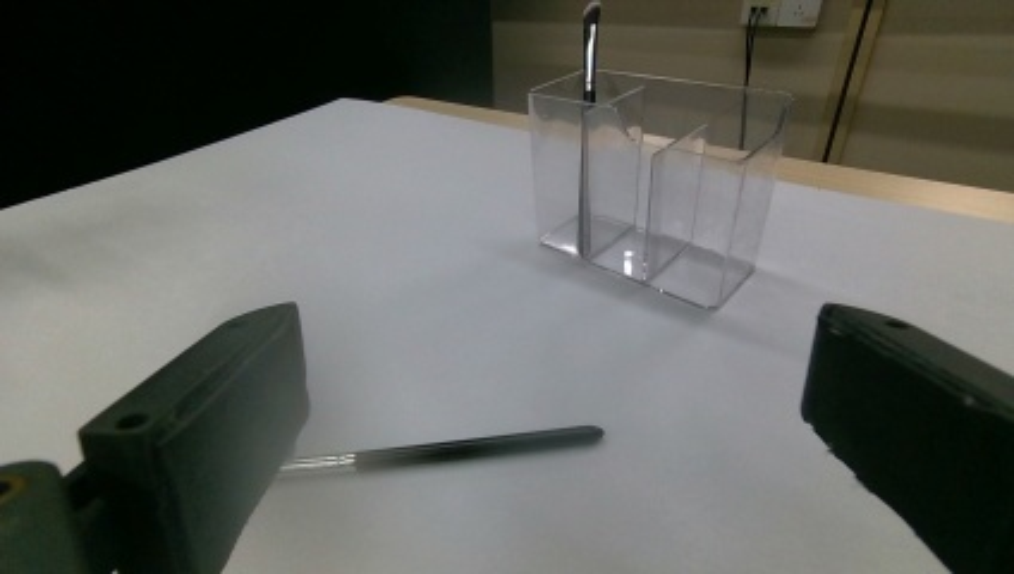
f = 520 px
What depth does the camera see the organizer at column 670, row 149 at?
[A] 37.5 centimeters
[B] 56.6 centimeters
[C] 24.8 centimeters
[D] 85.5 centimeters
C
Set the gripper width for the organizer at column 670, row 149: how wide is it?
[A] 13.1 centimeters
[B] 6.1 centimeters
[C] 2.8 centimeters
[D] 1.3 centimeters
A
